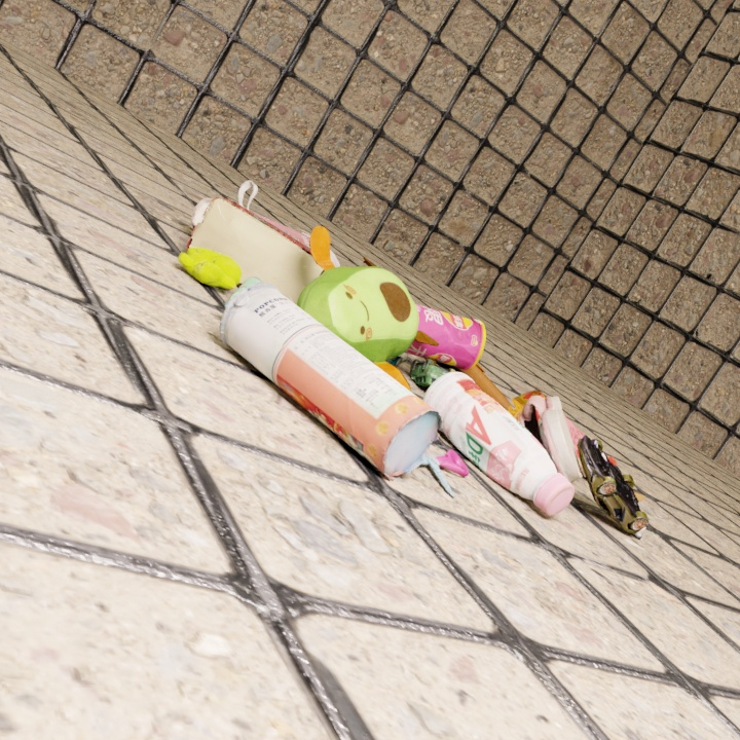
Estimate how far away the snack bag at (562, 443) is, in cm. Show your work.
Edges: (512, 399), (592, 496)
Physical span across the view: about 17.8 cm
Span in pixels = sqrt((592 - 512)^2 + (496 - 399)^2) = 126 px
Focal length: about 940 px
Depth = focal length * physical span / span in pixels = 940 * 17.8 / 126 = 132.8 cm
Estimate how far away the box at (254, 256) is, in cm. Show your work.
Edges: (204, 210), (316, 276)
Physical span across the view: about 16.3 cm
Span in pixels = sqrt((316 - 204)^2 + (276 - 210)^2) = 130 px
Depth = focal length * physical span / span in pixels = 940 * 16.3 / 130 = 117.9 cm
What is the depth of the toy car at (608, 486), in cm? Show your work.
Edges: (577, 445), (647, 525)
Physical span across the view: about 12.3 cm
Span in pixels = sqrt((647 - 577)^2 + (525 - 445)^2) = 106 px
Depth = focal length * physical span / span in pixels = 940 * 12.3 / 106 = 109.1 cm
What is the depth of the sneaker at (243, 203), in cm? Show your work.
Edges: (191, 220), (339, 261)
Physical span across the view: about 20.6 cm
Span in pixels = sqrt((339 - 191)^2 + (261 - 220)^2) = 154 px
Depth = focal length * physical span / span in pixels = 940 * 20.6 / 154 = 125.7 cm
